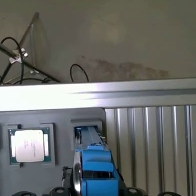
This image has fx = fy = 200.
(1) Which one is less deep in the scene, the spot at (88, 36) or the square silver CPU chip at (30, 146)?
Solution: The nearer one is the square silver CPU chip at (30, 146).
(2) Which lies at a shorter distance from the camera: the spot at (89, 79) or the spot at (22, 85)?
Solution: The spot at (22, 85), I think.
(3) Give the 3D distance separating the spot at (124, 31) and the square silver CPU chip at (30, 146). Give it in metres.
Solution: Close to 1.045 metres.
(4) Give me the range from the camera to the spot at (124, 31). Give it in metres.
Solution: 1.162 metres from the camera.
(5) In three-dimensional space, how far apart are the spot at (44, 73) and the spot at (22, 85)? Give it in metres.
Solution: Straight line: 0.716 metres.
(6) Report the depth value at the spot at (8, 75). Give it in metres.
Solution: About 1.014 metres.
